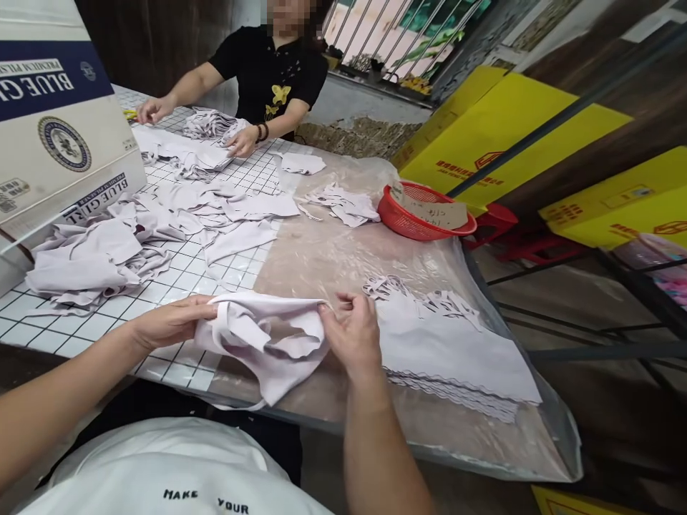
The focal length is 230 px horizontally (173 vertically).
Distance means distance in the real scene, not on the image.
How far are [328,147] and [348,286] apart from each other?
6.055 feet

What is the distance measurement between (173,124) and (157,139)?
0.263 metres

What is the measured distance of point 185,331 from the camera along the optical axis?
0.743 feet

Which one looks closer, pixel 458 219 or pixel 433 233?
pixel 433 233

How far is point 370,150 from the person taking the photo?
196.7 cm

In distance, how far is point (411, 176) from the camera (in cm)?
174.4

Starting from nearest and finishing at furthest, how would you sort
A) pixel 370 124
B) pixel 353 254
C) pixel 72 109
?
pixel 72 109, pixel 353 254, pixel 370 124

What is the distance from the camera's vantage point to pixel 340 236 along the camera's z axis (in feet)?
2.075

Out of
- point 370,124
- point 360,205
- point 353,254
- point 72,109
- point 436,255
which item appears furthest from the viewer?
point 370,124

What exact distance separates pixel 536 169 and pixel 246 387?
245.7 cm

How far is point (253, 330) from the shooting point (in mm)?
232

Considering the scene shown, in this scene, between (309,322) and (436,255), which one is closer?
(309,322)

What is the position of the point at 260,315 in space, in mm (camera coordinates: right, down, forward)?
(-106, 102, 280)

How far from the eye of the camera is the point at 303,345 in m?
0.343

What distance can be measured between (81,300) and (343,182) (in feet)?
2.960

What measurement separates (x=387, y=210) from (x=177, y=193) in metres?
0.615

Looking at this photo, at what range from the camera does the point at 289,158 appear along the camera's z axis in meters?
0.870

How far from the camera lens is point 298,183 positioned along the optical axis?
0.770m

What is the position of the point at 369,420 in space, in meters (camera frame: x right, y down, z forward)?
(0.025, 0.241, 0.276)

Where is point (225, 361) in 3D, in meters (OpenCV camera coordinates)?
(-0.178, 0.217, 0.316)

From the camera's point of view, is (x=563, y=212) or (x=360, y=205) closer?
(x=360, y=205)

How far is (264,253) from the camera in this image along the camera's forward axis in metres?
0.494

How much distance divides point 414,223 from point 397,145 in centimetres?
151.2
